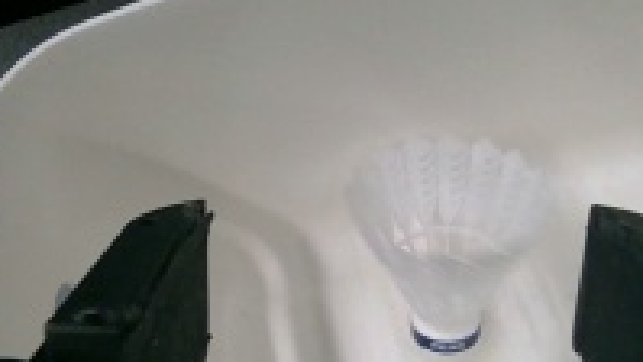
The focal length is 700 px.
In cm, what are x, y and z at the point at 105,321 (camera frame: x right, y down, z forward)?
(-2.2, 1.4, 7.2)

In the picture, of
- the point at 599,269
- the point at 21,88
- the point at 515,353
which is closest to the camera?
the point at 599,269

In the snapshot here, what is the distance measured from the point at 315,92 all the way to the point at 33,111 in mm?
83

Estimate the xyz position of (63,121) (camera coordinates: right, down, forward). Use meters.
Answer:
(-0.071, -0.016, 0.194)

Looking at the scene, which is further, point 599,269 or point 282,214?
point 282,214

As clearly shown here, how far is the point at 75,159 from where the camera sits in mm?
203

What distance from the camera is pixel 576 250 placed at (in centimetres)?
27.8

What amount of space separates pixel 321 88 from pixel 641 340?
15.1 centimetres

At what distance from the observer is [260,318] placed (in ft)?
0.935

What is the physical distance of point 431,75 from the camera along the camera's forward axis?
0.228 meters

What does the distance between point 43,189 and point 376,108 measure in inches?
4.23

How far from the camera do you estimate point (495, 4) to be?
206 millimetres

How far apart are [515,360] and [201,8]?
175 mm

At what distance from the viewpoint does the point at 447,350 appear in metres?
0.267

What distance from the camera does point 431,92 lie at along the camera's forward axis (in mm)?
236

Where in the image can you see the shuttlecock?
(447, 250)

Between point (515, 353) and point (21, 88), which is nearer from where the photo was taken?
point (21, 88)

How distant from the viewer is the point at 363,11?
0.197m
